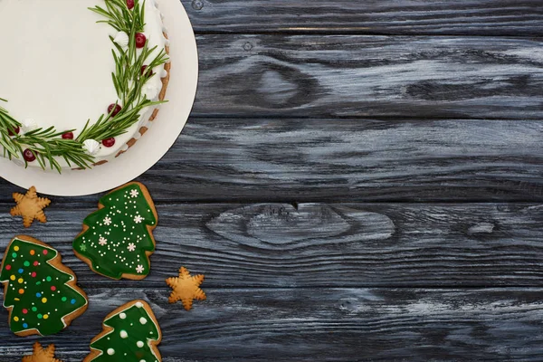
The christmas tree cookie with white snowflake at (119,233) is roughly 7 cm across.
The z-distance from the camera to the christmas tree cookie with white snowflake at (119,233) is 82 cm.
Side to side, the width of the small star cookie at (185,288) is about 4 cm.
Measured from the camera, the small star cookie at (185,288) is 83 cm away.
